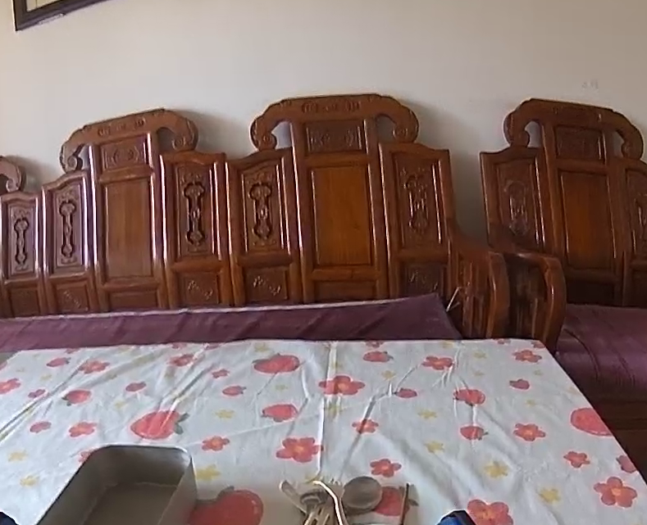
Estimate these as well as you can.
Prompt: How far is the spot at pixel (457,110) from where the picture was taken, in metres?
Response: 1.5m.

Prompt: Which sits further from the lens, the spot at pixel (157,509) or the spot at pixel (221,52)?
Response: The more distant is the spot at pixel (221,52).

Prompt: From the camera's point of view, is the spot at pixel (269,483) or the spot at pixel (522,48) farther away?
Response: Looks like the spot at pixel (522,48).

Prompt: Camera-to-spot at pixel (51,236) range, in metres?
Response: Roughly 1.6m from the viewpoint.

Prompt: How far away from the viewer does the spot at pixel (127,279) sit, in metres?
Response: That's 1.6m.

